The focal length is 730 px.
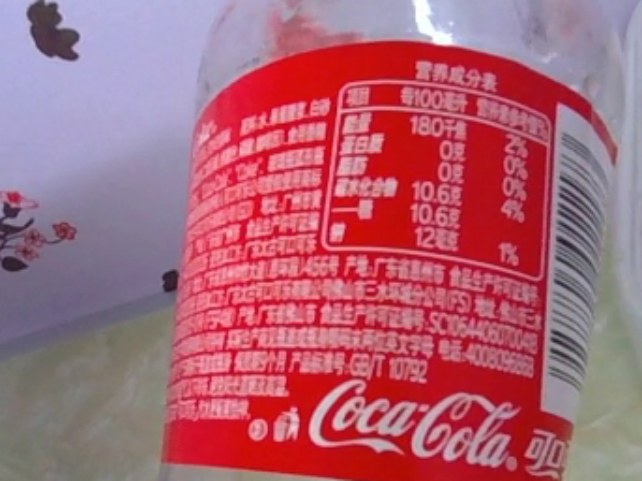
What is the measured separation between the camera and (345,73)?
76 millimetres

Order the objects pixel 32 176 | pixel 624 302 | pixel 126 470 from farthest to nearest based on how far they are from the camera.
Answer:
pixel 32 176 → pixel 126 470 → pixel 624 302

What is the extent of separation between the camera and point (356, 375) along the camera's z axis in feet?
0.22

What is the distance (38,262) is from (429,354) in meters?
0.63

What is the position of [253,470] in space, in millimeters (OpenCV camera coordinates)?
(-6, 22, 67)

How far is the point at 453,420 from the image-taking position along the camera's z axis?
0.07 metres

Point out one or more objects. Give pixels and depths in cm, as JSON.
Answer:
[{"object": "red label", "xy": [373, 304], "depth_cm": 6.9}]

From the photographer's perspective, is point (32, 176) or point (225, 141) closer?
point (225, 141)

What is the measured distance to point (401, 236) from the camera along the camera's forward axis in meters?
0.07

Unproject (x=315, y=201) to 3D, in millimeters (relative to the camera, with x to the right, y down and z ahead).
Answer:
(-1, -4, 73)

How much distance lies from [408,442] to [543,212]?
0.092 feet

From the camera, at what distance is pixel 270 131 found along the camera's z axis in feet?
0.26

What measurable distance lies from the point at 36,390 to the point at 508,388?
619 mm

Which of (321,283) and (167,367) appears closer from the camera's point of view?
(321,283)

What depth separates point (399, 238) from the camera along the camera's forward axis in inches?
2.77

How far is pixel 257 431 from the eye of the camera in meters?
0.07

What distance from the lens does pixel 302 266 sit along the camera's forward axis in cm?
7.1
